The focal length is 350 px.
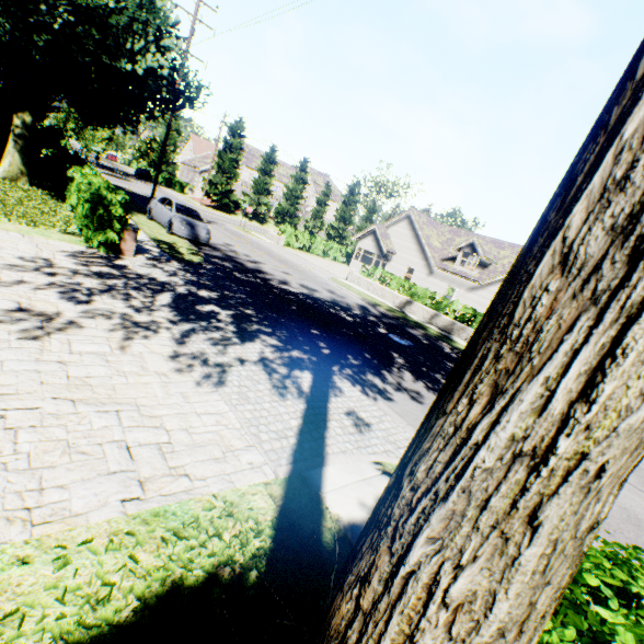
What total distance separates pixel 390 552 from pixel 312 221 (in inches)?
2351

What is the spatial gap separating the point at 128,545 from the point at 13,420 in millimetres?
2034

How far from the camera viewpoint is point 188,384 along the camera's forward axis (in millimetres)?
5654

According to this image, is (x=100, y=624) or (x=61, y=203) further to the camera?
(x=61, y=203)

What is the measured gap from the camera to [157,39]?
46.5 feet

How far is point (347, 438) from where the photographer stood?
569cm

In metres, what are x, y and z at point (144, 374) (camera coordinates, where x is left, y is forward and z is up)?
(2.75, 5.50, -0.80)

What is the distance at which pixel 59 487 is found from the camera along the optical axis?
3306 mm

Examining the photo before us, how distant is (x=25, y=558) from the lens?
2701 mm

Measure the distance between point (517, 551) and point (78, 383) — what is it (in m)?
5.40

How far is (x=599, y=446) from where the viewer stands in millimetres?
744

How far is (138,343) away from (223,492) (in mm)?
3605

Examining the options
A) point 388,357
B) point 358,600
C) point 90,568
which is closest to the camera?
point 358,600

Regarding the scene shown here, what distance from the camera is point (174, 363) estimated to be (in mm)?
6141

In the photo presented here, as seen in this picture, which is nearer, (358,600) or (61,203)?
(358,600)

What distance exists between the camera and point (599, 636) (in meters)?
1.27

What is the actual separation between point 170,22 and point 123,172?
167 feet

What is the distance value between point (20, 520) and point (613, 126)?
14.1ft

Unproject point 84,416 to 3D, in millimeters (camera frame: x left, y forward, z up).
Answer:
(2809, 4242, -1120)

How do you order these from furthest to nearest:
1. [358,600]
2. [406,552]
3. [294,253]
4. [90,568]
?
1. [294,253]
2. [90,568]
3. [358,600]
4. [406,552]

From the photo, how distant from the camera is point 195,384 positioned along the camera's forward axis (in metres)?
5.72

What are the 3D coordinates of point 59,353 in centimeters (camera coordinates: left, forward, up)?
(385, 525, -45)

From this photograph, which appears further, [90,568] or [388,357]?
[388,357]
